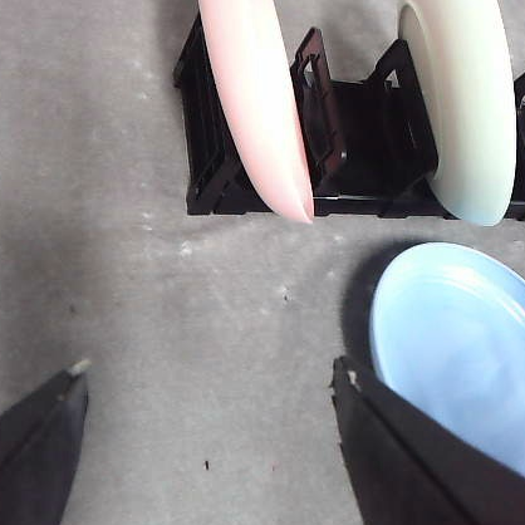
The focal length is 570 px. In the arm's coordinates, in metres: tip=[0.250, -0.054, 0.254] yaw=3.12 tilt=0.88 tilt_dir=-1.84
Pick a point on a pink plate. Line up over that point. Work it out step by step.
Pink plate: pixel (253, 78)
Spot straight below the gripper: (96, 478)
Gap right in the image ≈ 0.045 m
Gap up in the image ≈ 0.175 m
Image right, in the arm's axes = (cos(yaw), sin(yaw)) = (cos(3.12), sin(3.12)) = (-1.000, 0.022)
Image up, in the arm's axes = (-sin(yaw), cos(yaw)) = (-0.022, -1.000)
Move = gap right × image right + gap up × image up = 0.045 × (-1.000, 0.022) + 0.175 × (-0.022, -1.000) = (-0.049, -0.174) m
Target = tip + move = (0.250, -0.054) + (-0.049, -0.174) = (0.201, -0.228) m
Distance to move = √((-0.049)² + (-0.174)²) = 0.181 m
Lined up to begin with (within 0.02 m)? 0.181 ≥ 0.02, so no
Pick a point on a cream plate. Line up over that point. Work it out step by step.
Cream plate: pixel (460, 78)
Spot straight below the gripper: (96, 478)
Gap right in the image ≈ 0.163 m
Gap up in the image ≈ 0.195 m
Image right, in the arm's axes = (cos(yaw), sin(yaw)) = (cos(3.12), sin(3.12)) = (-1.000, 0.022)
Image up, in the arm's axes = (-sin(yaw), cos(yaw)) = (-0.022, -1.000)
Move = gap right × image right + gap up × image up = 0.163 × (-1.000, 0.022) + 0.195 × (-0.022, -1.000) = (-0.167, -0.191) m
Target = tip + move = (0.250, -0.054) + (-0.167, -0.191) = (0.083, -0.245) m
Distance to move = √((-0.167)² + (-0.191)²) = 0.254 m
Lined up to begin with (within 0.02 m)? 0.254 ≥ 0.02, so no
